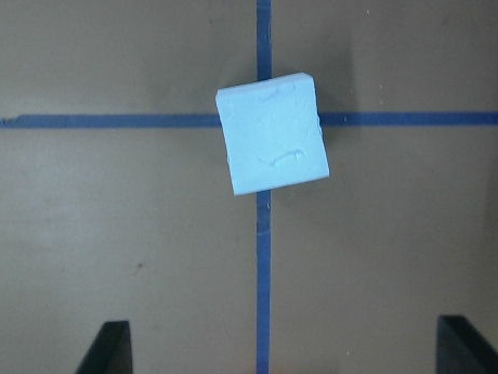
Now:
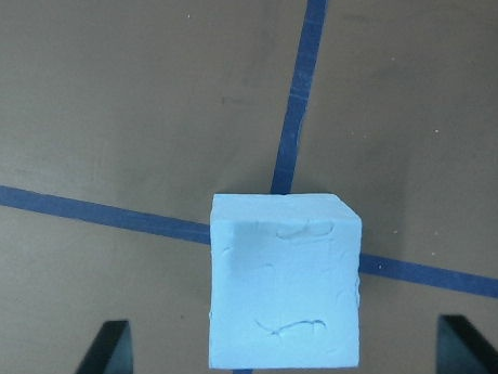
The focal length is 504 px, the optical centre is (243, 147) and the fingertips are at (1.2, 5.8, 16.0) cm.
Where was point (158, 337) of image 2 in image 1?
[201, 199]
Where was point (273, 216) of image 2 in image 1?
[256, 89]
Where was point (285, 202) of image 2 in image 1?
[266, 83]
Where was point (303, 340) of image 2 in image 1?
[291, 165]
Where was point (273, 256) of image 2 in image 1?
[260, 114]
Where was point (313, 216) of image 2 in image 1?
[282, 83]
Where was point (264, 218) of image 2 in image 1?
[250, 91]
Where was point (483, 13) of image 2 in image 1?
out of view
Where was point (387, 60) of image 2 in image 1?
out of view
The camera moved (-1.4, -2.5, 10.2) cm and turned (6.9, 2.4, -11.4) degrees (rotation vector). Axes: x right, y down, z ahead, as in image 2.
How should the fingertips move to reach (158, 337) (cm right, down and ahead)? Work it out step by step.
In image 1: (201, 199)
Lens distortion: small
Corrected for the turn = (201, 199) rotated by (-6.9, -2.4, 11.4) degrees = (163, 250)
Disparity in y = 250 - 337 = -87 px
Pixels from centre = 250 - 147 = 103 px
Depth = (focal length · move down - pixels from centre · move ahead) / disparity = (504 · (-2.5) - 103 · 10.2) / (-87) = (-1260 - 1050.6) / (-87) = -2310.6 / (-87) = 26.6 cm
Right of the camera = (x - centre x) · depth / focal length = (158 - 243) · 26.6 / 504 = -4.5 cm
Down from the camera = (y - centre y) · depth / focal length = (337 - 147) · 26.6 / 504 = 10.0 cm
From the fingertips = (right, down, depth) - fingertips = (-4.5, 10.0, 26.6) - (1.2, 5.8, 16.0) = (-5.7, 4.2, 10.6) cm
Between the fingers? no
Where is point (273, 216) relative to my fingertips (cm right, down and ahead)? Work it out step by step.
In image 1: (256, 89)
Lens distortion: small
Corrected for the turn = (256, 89) rotated by (-6.9, -2.4, 11.4) degrees = (240, 151)
Disparity in y = 151 - 216 = -65 px
Pixels from centre = 151 - 147 = 4 px
Depth = (focal length · move down - pixels from centre · move ahead) / disparity = (504 · (-2.5) - 4 · 10.2) / (-65) = (-1260 - 40.8) / (-65) = -1300.8 / (-65) = 20.0 cm
Right of the camera = (x - centre x) · depth / focal length = (273 - 243) · 20.0 / 504 = 1.2 cm
Down from the camera = (y - centre y) · depth / focal length = (216 - 147) · 20.0 / 504 = 2.7 cm
From the fingertips = (right, down, depth) - fingertips = (1.2, 2.7, 20.0) - (1.2, 5.8, 16.0) = (0.0, -3.1, 4.0) cm
Between the fingers? no
